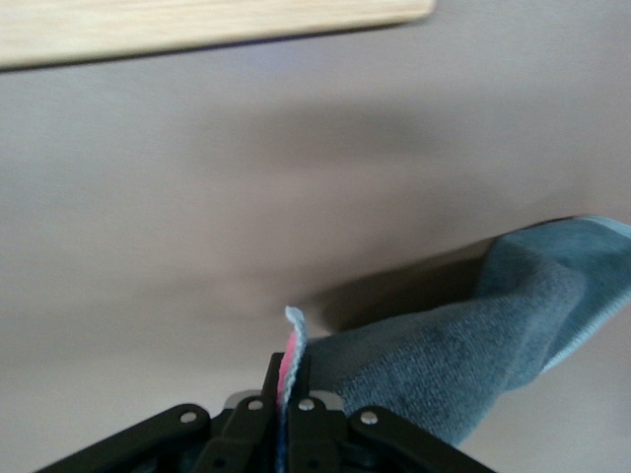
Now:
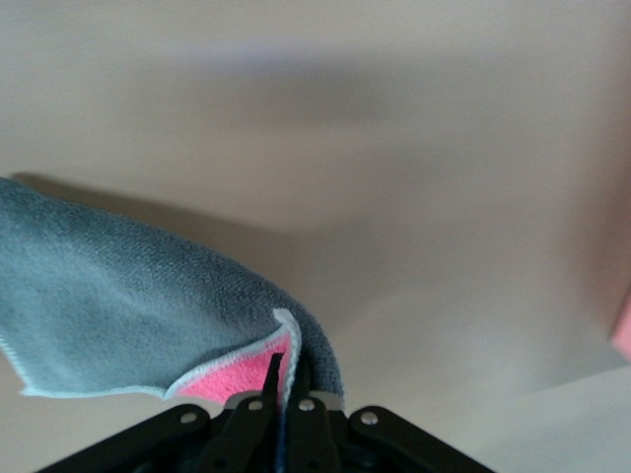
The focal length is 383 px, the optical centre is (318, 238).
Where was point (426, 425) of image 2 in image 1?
[515, 464]
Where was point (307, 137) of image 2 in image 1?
[408, 169]
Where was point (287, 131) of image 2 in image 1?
[391, 164]
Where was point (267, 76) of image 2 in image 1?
[376, 115]
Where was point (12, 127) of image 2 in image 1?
[166, 165]
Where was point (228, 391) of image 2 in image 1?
hidden
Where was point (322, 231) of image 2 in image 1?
[418, 256]
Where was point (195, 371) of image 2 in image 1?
hidden
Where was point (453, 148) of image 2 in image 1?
[546, 176]
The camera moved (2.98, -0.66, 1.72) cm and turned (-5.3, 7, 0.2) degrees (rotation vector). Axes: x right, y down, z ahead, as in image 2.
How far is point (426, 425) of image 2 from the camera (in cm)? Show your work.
Match in image 1: (515, 464)
Lens distortion: small
Without the rotation = (515, 464) rotated by (5.3, -7, -0.2) degrees = (452, 408)
Parallax in x = 452 − 426 = 26 px
Pixels from centre = 452 − 318 = 134 px
Depth = (focal length × move right − pixels from centre × move ahead) / parallax = (383 × 2.98 − 134 × 1.72) / 26 = (1141.34 − 230.48) / 26 = 910.86 / 26 = 35.0 cm
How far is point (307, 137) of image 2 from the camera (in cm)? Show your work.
Match in image 1: (408, 169)
Lens distortion: small
Without the rotation = (408, 169) rotated by (5.3, -7, -0.2) degrees = (361, 133)
Parallax in x = 361 − 307 = 54 px
Pixels from centre = 361 − 318 = 43 px
Depth = (focal length × move right − pixels from centre × move ahead) / parallax = (383 × 2.98 − 43 × 1.72) / 54 = (1141.34 − 73.96) / 54 = 1067.38 / 54 = 19.8 cm
